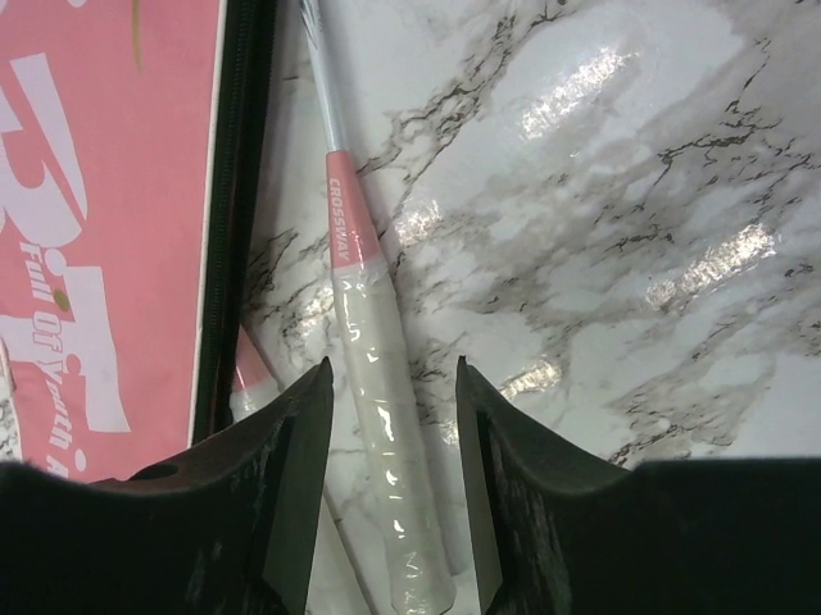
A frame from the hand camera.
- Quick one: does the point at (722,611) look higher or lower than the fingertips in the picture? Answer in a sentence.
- In the picture, the point at (722,611) appears lower than the fingertips.
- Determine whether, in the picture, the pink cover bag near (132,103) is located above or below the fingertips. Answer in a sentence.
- In the picture, the pink cover bag near (132,103) is above the fingertips.
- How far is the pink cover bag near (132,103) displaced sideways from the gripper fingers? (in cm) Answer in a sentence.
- In the left-right direction, the pink cover bag is displaced from the claw by 11.0 cm to the left.
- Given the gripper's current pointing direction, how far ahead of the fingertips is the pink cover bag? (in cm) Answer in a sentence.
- Counting only the direction the gripper points, the pink cover bag is ahead of the jaw tips by 11.9 cm.
